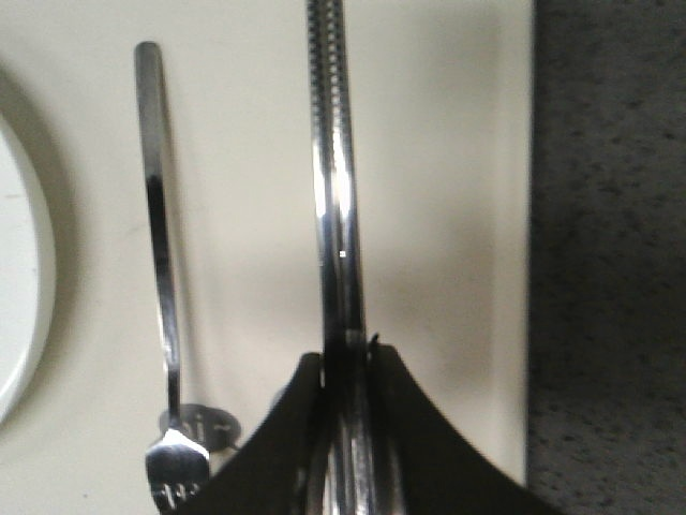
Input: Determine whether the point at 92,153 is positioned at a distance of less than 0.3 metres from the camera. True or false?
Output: true
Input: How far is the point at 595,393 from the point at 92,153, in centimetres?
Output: 19.8 centimetres
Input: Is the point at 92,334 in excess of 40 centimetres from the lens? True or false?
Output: false
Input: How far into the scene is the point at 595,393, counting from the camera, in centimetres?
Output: Estimated at 17.5 centimetres.
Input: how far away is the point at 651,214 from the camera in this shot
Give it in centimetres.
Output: It's about 17.1 centimetres away.
